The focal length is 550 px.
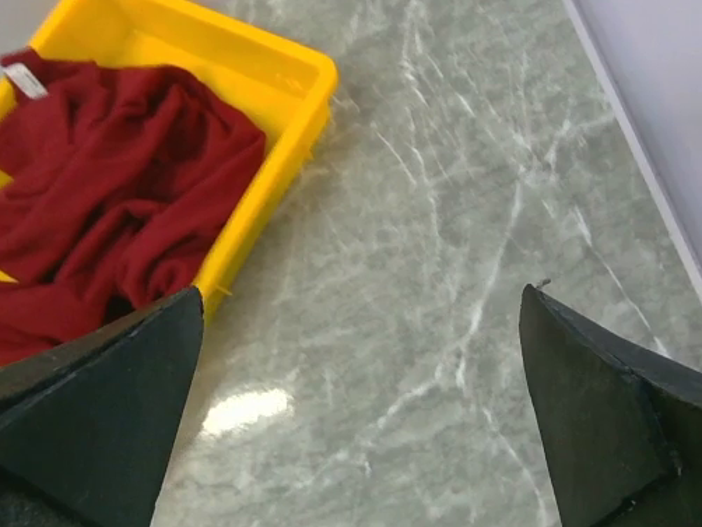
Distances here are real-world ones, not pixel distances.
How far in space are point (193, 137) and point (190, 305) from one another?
0.317 metres

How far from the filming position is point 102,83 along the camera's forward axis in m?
0.439

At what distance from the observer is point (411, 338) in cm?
40.6

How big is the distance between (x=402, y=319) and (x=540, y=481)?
0.472ft

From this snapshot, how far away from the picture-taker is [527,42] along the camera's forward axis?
0.455 meters

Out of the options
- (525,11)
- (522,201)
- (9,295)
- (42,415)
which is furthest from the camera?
(525,11)

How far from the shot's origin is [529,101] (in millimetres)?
441

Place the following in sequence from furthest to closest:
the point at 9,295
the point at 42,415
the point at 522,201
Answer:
the point at 522,201
the point at 9,295
the point at 42,415

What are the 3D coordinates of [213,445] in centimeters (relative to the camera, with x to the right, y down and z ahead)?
(-9.9, 13.0, 40.6)

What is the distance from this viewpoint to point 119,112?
0.402 m

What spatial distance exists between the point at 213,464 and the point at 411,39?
1.242 feet

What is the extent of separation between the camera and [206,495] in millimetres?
398

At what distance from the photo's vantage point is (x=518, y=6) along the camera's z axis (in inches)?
18.35

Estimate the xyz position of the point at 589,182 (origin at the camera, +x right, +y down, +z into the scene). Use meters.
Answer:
(0.186, -0.063, 0.417)

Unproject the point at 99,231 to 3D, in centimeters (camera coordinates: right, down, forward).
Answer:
(-16.9, -2.2, 37.7)

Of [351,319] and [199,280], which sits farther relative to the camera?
[351,319]

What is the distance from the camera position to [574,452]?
0.352 ft

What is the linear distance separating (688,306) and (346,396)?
0.838 ft

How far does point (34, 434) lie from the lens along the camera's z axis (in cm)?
8.2

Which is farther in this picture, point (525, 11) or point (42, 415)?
point (525, 11)

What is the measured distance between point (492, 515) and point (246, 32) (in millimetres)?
392

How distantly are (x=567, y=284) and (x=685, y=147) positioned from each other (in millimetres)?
136
